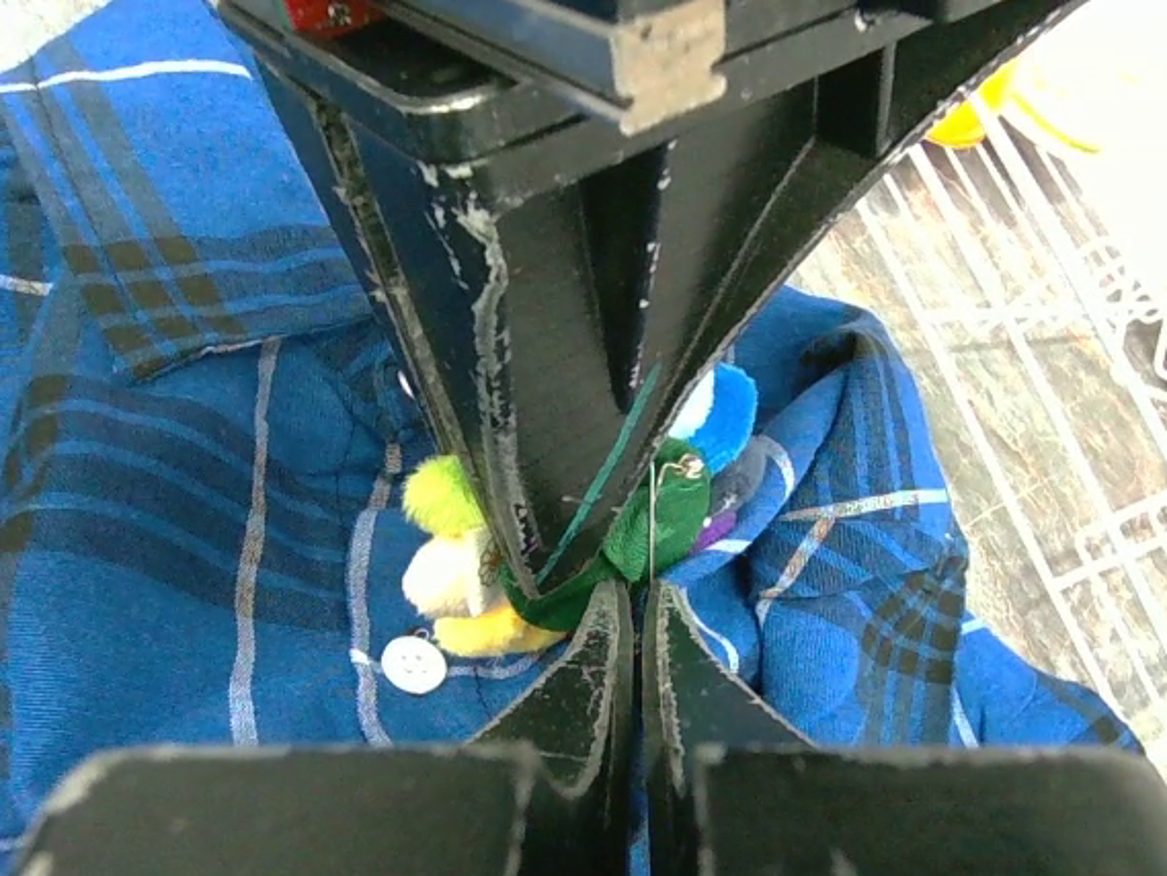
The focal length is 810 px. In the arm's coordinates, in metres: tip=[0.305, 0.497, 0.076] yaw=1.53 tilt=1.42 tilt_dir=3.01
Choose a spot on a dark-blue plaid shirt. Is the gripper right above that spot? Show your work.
Dark-blue plaid shirt: pixel (216, 435)
Spot straight below the gripper: (510, 694)
Offset right in the image ≈ -0.077 m
Offset up in the image ≈ 0.033 m
Image right, in the arm's axes = (cos(yaw), sin(yaw)) = (cos(1.53), sin(1.53)) = (0.041, 0.999)
Image up, in the arm's axes = (-sin(yaw), cos(yaw)) = (-0.999, 0.041)
Move = offset right × image right + offset up × image up = -0.077 × (0.041, 0.999) + 0.033 × (-0.999, 0.041) = (-0.036, -0.076) m
New position = tip + move = (0.305, 0.497) + (-0.036, -0.076) = (0.269, 0.421) m
Length of the move = √((-0.036)² + (-0.076)²) = 0.084 m
Lined up (within 0.02 m)? 0.084 ≥ 0.02, so no
